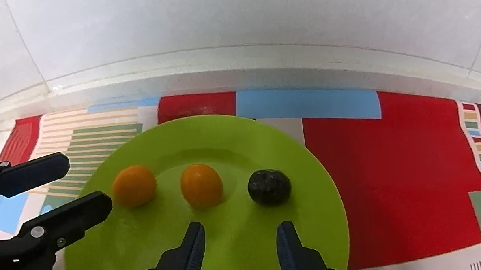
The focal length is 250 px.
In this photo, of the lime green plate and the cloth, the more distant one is the cloth.
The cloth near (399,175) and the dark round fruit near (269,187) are 13 cm apart.
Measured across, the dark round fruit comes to 3 cm.
